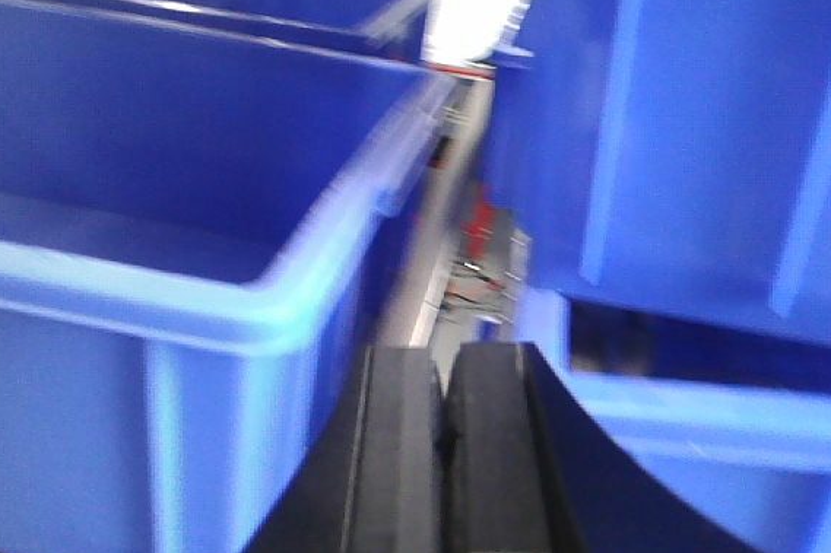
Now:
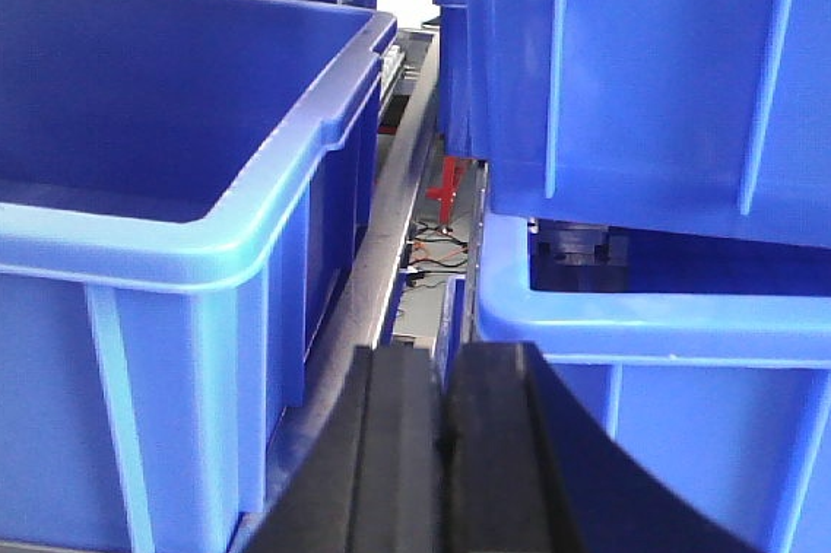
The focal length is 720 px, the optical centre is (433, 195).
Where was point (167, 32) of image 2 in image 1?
[230, 79]
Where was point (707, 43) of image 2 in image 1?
[748, 145]
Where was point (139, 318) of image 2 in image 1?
[189, 371]
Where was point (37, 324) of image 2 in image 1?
[95, 369]
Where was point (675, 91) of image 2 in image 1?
[715, 187]
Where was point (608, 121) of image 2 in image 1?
[647, 211]
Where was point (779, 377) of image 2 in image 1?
[804, 481]
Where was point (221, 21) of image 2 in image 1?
[281, 71]
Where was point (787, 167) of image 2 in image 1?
[824, 269]
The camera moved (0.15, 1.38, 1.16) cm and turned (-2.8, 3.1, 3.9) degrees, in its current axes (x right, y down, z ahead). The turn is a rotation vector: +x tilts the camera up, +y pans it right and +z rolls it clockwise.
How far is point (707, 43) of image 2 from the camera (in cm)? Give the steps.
In image 1: (748, 145)
Lens distortion: small
Corrected for the turn = (748, 145) rotated by (2.8, -3.1, -3.9) degrees = (699, 91)
Shift in y = 91 - 43 = 48 px
Pixels from centre = 91 - 195 = -104 px
Depth = (focal length × move down - pixels from centre × move ahead) / shift = (720 × 1.38 - (-104) × 1.16) / 48 = (993.6 - (-120.64)) / 48 = 1114.24 / 48 = 23.2 cm
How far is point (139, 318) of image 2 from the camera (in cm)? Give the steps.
In image 1: (189, 371)
Lens distortion: small
Corrected for the turn = (189, 371) rotated by (2.8, -3.1, -3.9) degrees = (159, 355)
Shift in y = 355 - 318 = 37 px
Pixels from centre = 355 - 195 = 160 px
Depth = (focal length × move down - pixels from centre × move ahead) / shift = (720 × 1.38 - 160 × 1.16) / 37 = (993.6 - 185.6) / 37 = 808 / 37 = 21.8 cm
